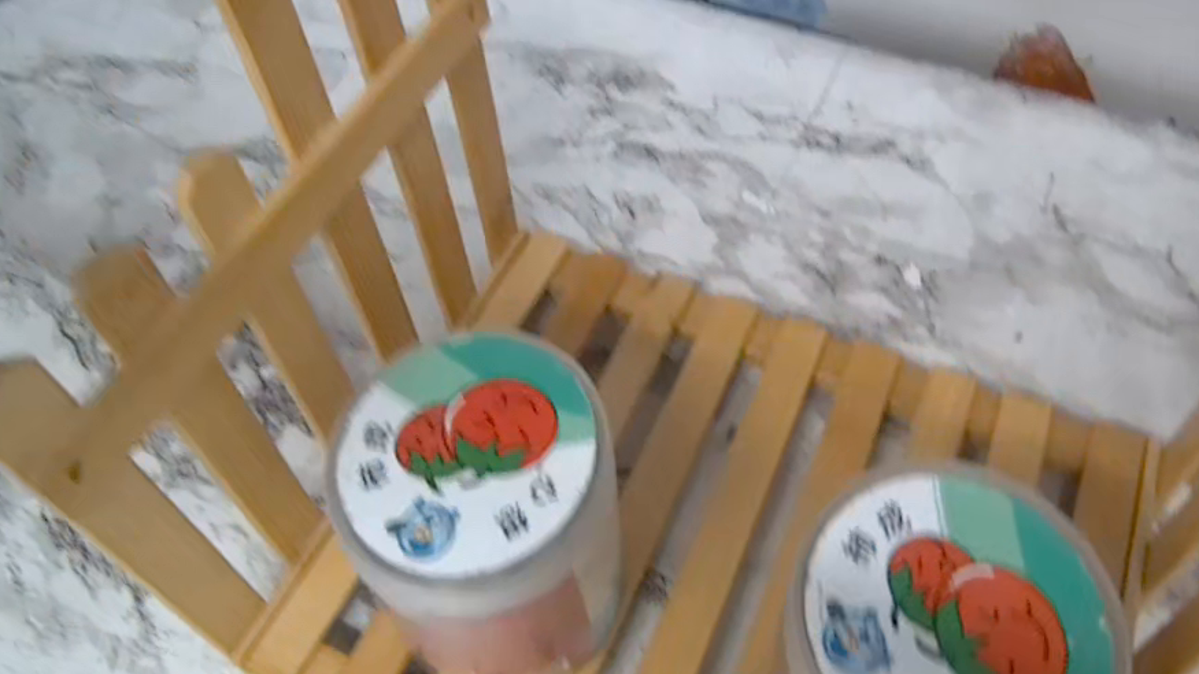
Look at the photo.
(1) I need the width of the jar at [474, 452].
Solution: 77 mm
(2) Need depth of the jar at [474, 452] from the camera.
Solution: 267 mm
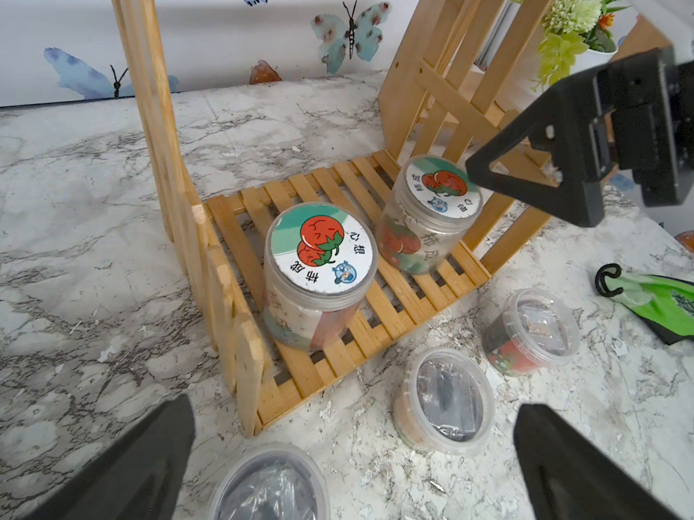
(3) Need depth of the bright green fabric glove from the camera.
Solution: 452 mm
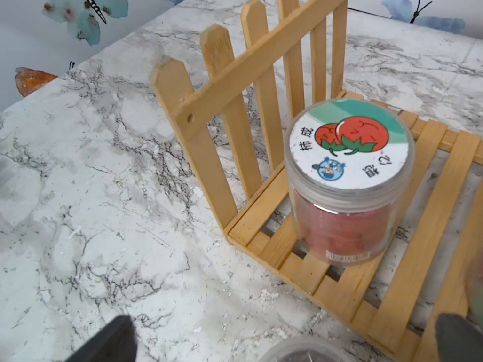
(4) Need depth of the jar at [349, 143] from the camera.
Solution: 203 mm
